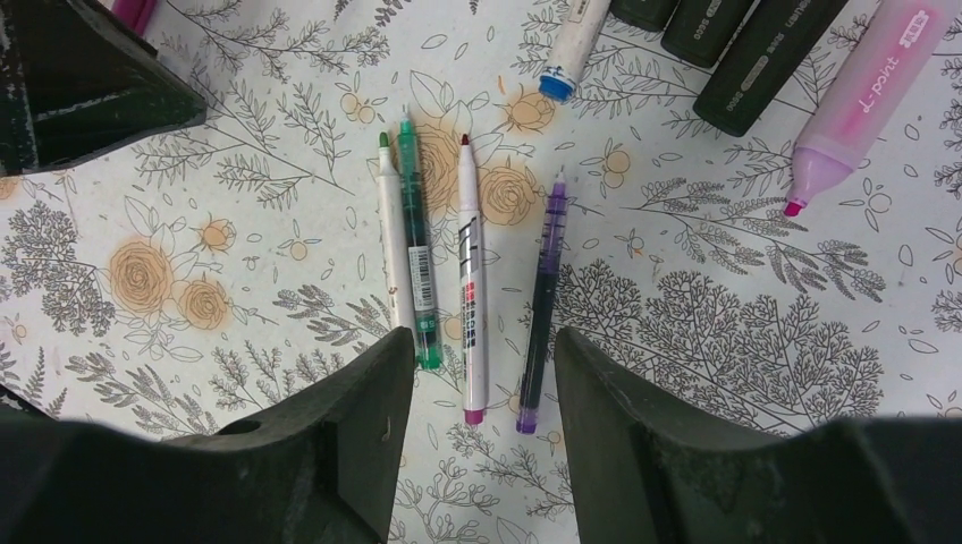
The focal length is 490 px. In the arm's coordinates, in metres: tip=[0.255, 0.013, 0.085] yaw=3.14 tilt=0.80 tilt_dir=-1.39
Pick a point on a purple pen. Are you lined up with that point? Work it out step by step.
Purple pen: pixel (556, 214)
Where the gripper would land if lowered straight down: (517, 301)
Error right in the image ≈ 0.018 m
Error up in the image ≈ 0.040 m
Image right, in the arm's axes = (cos(yaw), sin(yaw)) = (cos(3.14), sin(3.14)) = (-1.000, 0.002)
Image up, in the arm's axes = (-sin(yaw), cos(yaw)) = (-0.002, -1.000)
Move = error right · image right + error up · image up = 0.018 · (-1.000, 0.002) + 0.040 · (-0.002, -1.000) = (-0.018, -0.040) m
New position = tip + move = (0.255, 0.013) + (-0.018, -0.040) = (0.237, -0.027) m
Distance to move = √((-0.018)² + (-0.040)²) = 0.044 m
Lined up (within 0.02 m)? 0.044 ≥ 0.02, so no
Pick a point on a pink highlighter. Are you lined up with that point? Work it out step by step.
Pink highlighter: pixel (910, 25)
Where the gripper would land if lowered straight down: (517, 301)
Error right in the image ≈ 0.148 m
Error up in the image ≈ 0.107 m
Image right, in the arm's axes = (cos(yaw), sin(yaw)) = (cos(3.14), sin(3.14)) = (-1.000, 0.002)
Image up, in the arm's axes = (-sin(yaw), cos(yaw)) = (-0.002, -1.000)
Move = error right · image right + error up · image up = 0.148 · (-1.000, 0.002) + 0.107 · (-0.002, -1.000) = (-0.148, -0.107) m
New position = tip + move = (0.255, 0.013) + (-0.148, -0.107) = (0.107, -0.094) m
Distance to move = √((-0.148)² + (-0.107)²) = 0.183 m
Lined up (within 0.02 m)? 0.183 ≥ 0.02, so no
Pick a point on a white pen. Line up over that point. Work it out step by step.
White pen: pixel (469, 235)
Where the gripper would land if lowered straight down: (517, 301)
Error right in the image ≈ -0.021 m
Error up in the image ≈ 0.031 m
Image right, in the arm's axes = (cos(yaw), sin(yaw)) = (cos(3.14), sin(3.14)) = (-1.000, 0.002)
Image up, in the arm's axes = (-sin(yaw), cos(yaw)) = (-0.002, -1.000)
Move = error right · image right + error up · image up = -0.021 · (-1.000, 0.002) + 0.031 · (-0.002, -1.000) = (0.021, -0.031) m
New position = tip + move = (0.255, 0.013) + (0.021, -0.031) = (0.276, -0.018) m
Distance to move = √(0.021² + (-0.031)²) = 0.037 m
Lined up before moving (within 0.02 m)? 0.037 ≥ 0.02, so no
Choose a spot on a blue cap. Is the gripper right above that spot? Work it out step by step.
Blue cap: pixel (556, 90)
Where the gripper would land if lowered straight down: (517, 301)
Error right in the image ≈ 0.018 m
Error up in the image ≈ 0.092 m
Image right, in the arm's axes = (cos(yaw), sin(yaw)) = (cos(3.14), sin(3.14)) = (-1.000, 0.002)
Image up, in the arm's axes = (-sin(yaw), cos(yaw)) = (-0.002, -1.000)
Move = error right · image right + error up · image up = 0.018 · (-1.000, 0.002) + 0.092 · (-0.002, -1.000) = (-0.018, -0.092) m
New position = tip + move = (0.255, 0.013) + (-0.018, -0.092) = (0.237, -0.079) m
Distance to move = √((-0.018)² + (-0.092)²) = 0.094 m
Lined up (within 0.02 m)? 0.094 ≥ 0.02, so no
